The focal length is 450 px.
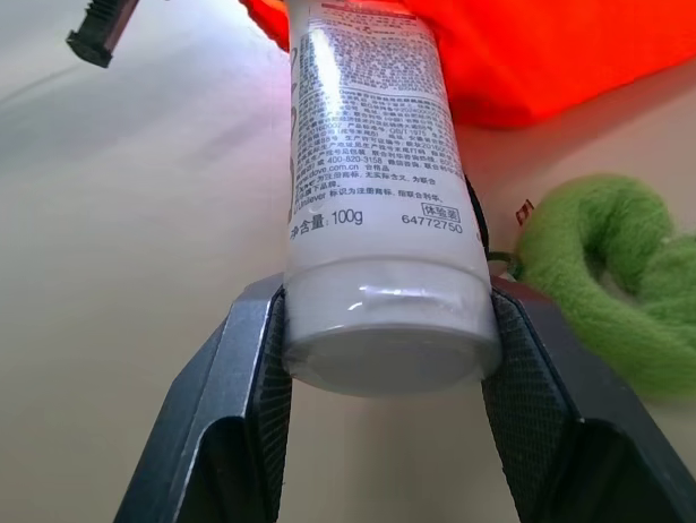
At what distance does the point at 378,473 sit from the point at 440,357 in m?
0.03

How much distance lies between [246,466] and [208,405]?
0.01m

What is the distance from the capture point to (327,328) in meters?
0.07

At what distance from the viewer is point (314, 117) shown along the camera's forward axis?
107mm

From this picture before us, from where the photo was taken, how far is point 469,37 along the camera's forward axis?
151 mm

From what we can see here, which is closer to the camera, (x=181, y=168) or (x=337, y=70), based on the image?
(x=337, y=70)

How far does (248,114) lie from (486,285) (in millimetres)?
176

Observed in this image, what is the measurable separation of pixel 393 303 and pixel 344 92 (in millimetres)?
62

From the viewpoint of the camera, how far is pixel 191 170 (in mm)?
200

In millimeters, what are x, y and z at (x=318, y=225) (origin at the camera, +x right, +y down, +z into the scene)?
(-6, -7, 84)

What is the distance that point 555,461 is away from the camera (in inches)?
2.43

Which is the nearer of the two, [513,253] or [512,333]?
[512,333]

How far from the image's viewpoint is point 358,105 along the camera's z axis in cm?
10.7

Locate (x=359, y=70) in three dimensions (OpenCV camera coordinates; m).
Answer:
(0.003, -0.050, 0.117)

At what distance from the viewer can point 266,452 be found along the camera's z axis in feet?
0.21

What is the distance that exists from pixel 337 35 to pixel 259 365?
100mm

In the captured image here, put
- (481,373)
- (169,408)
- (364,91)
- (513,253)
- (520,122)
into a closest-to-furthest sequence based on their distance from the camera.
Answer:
(169,408) → (481,373) → (364,91) → (513,253) → (520,122)

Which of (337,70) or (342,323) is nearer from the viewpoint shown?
(342,323)

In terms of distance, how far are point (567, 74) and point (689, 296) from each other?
10.6 centimetres

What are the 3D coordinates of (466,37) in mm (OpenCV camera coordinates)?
(40, -75, 150)

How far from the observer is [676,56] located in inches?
7.97

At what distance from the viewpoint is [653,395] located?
0.11 metres

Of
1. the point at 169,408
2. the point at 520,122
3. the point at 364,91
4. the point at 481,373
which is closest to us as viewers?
the point at 169,408
